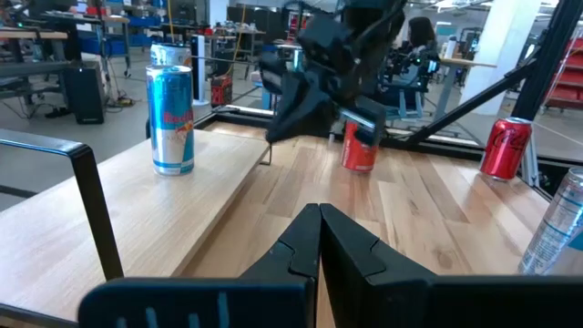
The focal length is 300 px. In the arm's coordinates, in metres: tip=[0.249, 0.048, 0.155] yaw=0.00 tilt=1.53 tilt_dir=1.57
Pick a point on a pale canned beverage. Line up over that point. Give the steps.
Pale canned beverage: at (553, 254)
Spot straight below the gripper: below the picture
Gap right in the picture ≈ 0.279 m
Gap up in the picture ≈ 0.162 m
Picture right, in the arm's axes = (cos(yaw), sin(yaw)) = (cos(0.00), sin(0.00)) = (1.000, 0.000)
Picture up, in the arm's axes = (-sin(yaw), cos(yaw)) = (0.000, 1.000)
Move = gap right × picture right + gap up × picture up = 0.279 × (1.000, 0.000) + 0.162 × (0.000, 1.000) = (0.279, 0.162) m
Goal = tip + move = (0.249, 0.048) + (0.279, 0.162) = (0.528, 0.210) m
Length of the move = √(0.279² + 0.162²) = 0.323 m
Lined up already (within 0.02 m)? 0.323 ≥ 0.02, so no
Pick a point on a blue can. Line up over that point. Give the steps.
Blue can: at (168, 77)
Spot straight below the gripper: below the picture
Gap right in the picture ≈ -0.163 m
Gap up in the picture ≈ 0.272 m
Picture right, in the arm's axes = (cos(yaw), sin(yaw)) = (cos(0.00), sin(0.00)) = (1.000, 0.000)
Picture up, in the arm's axes = (-sin(yaw), cos(yaw)) = (0.000, 1.000)
Move = gap right × picture right + gap up × picture up = -0.163 × (1.000, 0.000) + 0.272 × (0.000, 1.000) = (-0.163, 0.272) m
Goal = tip + move = (0.249, 0.048) + (-0.163, 0.272) = (0.086, 0.320) m
Length of the move = √((-0.163)² + 0.272²) = 0.317 m
Lined up already (within 0.02 m)? 0.317 ≥ 0.02, so no
